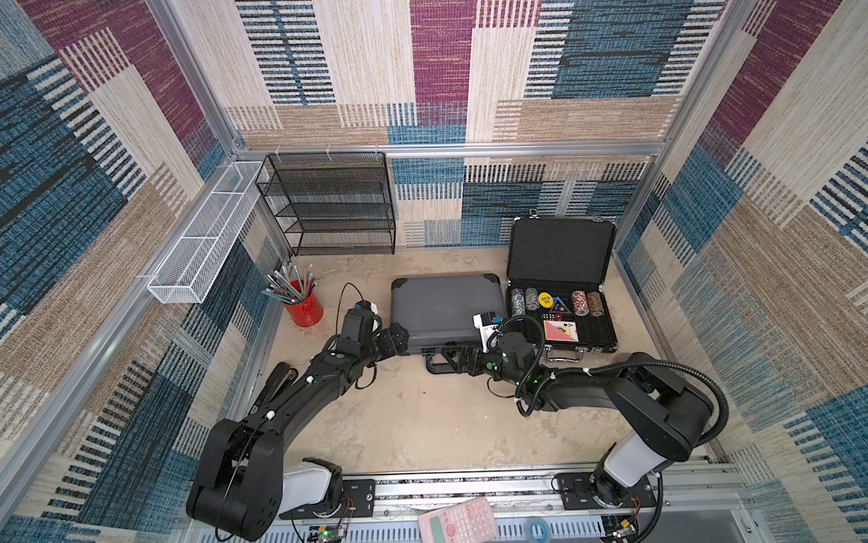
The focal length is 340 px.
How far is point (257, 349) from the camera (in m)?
1.041
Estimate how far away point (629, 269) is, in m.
1.193
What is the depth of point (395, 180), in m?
1.057
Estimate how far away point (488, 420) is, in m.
0.856
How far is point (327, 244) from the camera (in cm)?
124.8
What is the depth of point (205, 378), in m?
0.834
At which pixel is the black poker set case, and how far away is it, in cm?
(561, 266), 105.9 cm
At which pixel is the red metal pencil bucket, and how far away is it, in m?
(307, 312), 0.978 m
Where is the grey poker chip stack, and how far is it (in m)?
(530, 294), 1.050 m
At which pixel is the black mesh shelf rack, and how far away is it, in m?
(329, 200), 1.109 m
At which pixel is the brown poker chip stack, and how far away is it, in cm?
(594, 298), 103.8 cm
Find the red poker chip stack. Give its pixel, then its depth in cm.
(579, 301), 102.5 cm
